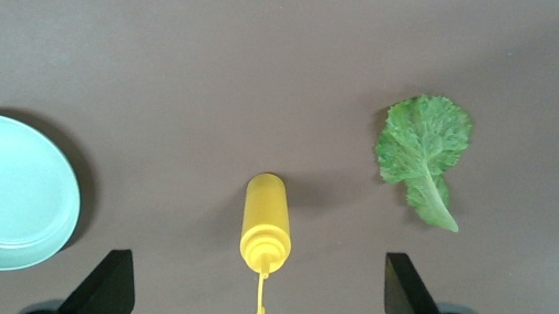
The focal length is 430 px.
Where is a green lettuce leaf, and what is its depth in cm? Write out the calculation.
Location: (423, 140)
Opposite edges: (414, 208), (429, 96)
Apparent size = √((429 − 414)² + (208 − 96)²) = 113 px
Physical size ≈ 13.9 cm
Distance = focal length × physical size ÷ apparent size = 430 × 13.9 ÷ 113 = 52.9 cm
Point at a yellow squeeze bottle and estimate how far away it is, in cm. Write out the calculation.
Location: (265, 243)
Opposite edges: (240, 248), (290, 248)
Apparent size = 290 − 240 = 50 px
Physical size ≈ 4.7 cm
Distance = focal length × physical size ÷ apparent size = 430 × 4.7 ÷ 50 = 40.4 cm
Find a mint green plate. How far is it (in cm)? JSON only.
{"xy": [7, 192], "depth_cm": 51.6}
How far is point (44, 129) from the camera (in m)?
0.507
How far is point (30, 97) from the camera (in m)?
0.497
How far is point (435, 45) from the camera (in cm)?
50.1
